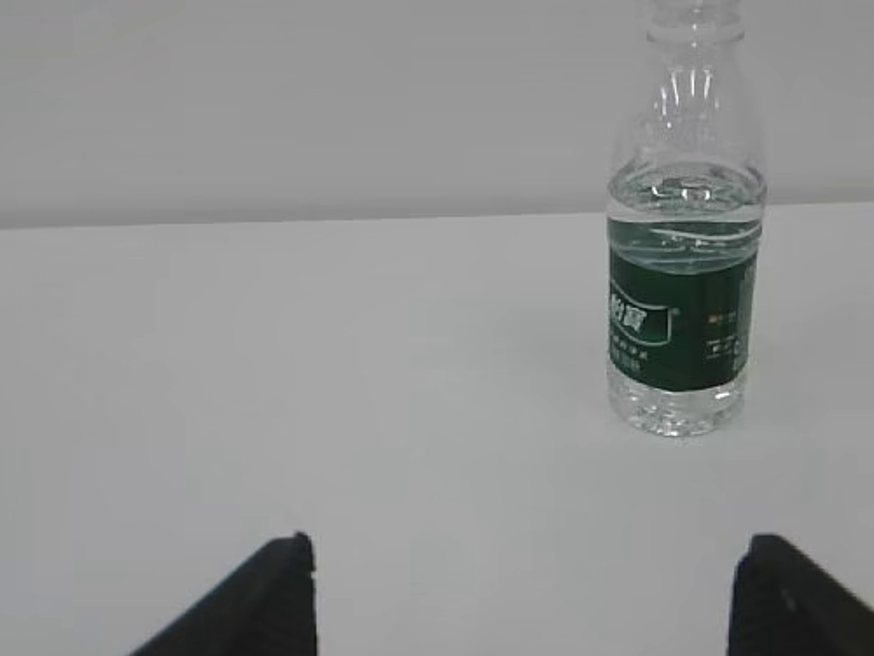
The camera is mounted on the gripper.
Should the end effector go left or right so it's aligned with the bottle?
right
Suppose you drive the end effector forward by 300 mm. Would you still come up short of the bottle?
no
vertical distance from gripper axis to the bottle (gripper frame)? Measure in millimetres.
up: 4 mm
